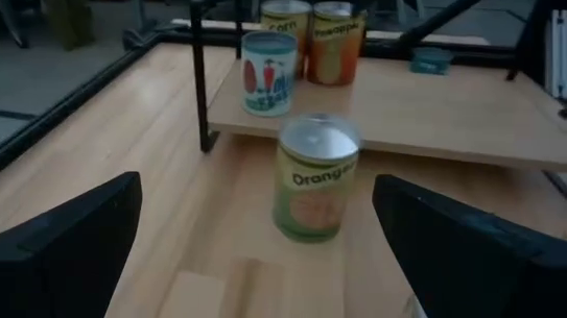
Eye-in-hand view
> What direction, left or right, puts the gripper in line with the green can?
Right
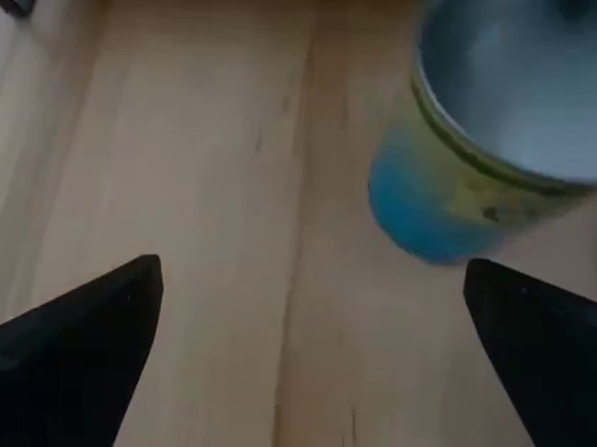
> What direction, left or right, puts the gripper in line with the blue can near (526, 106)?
Right
